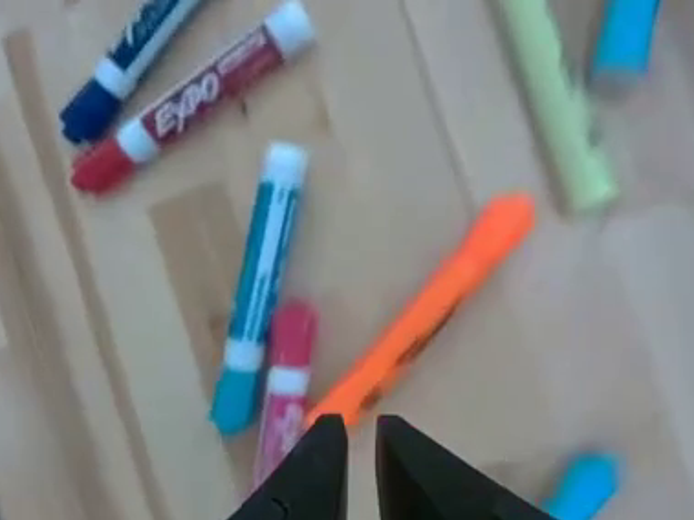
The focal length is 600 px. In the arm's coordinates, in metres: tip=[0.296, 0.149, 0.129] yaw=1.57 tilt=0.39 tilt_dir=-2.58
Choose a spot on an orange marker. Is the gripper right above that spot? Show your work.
Orange marker: pixel (502, 227)
Where the gripper would land: (398, 368)
Error right in the picture ≈ 0.039 m
Error up in the picture ≈ 0.053 m
Picture right, in the arm's axes = (cos(yaw), sin(yaw)) = (cos(1.57), sin(1.57)) = (0.001, 1.000)
Picture up, in the arm's axes = (-sin(yaw), cos(yaw)) = (-1.000, 0.001)
Move = error right × picture right + error up × picture up = 0.039 × (0.001, 1.000) + 0.053 × (-1.000, 0.001) = (-0.053, 0.039) m
Goal = tip + move = (0.296, 0.149) + (-0.053, 0.039) = (0.243, 0.188) m
Length of the move = √((-0.053)² + 0.039²) = 0.066 m
Lined up (within 0.02 m)? 0.066 ≥ 0.02, so no
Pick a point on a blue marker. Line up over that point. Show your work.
Blue marker: pixel (286, 162)
Where the gripper would land: (398, 368)
Error right in the picture ≈ -0.044 m
Error up in the picture ≈ 0.081 m
Picture right, in the arm's axes = (cos(yaw), sin(yaw)) = (cos(1.57), sin(1.57)) = (0.001, 1.000)
Picture up, in the arm's axes = (-sin(yaw), cos(yaw)) = (-1.000, 0.001)
Move = error right × picture right + error up × picture up = -0.044 × (0.001, 1.000) + 0.081 × (-1.000, 0.001) = (-0.081, -0.044) m
Goal = tip + move = (0.296, 0.149) + (-0.081, -0.044) = (0.215, 0.105) m
Length of the move = √((-0.081)² + (-0.044)²) = 0.092 m
Lined up before moving (within 0.02 m)? 0.092 ≥ 0.02, so no
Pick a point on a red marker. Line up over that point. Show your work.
Red marker: pixel (270, 46)
Where the gripper would land: (398, 368)
Error right in the picture ≈ -0.051 m
Error up in the picture ≈ 0.128 m
Picture right, in the arm's axes = (cos(yaw), sin(yaw)) = (cos(1.57), sin(1.57)) = (0.001, 1.000)
Picture up, in the arm's axes = (-sin(yaw), cos(yaw)) = (-1.000, 0.001)
Move = error right × picture right + error up × picture up = -0.051 × (0.001, 1.000) + 0.128 × (-1.000, 0.001) = (-0.128, -0.051) m
Goal = tip + move = (0.296, 0.149) + (-0.128, -0.051) = (0.168, 0.098) m
Length of the move = √((-0.128)² + (-0.051)²) = 0.138 m
Lined up before moving (within 0.02 m)? 0.138 ≥ 0.02, so no
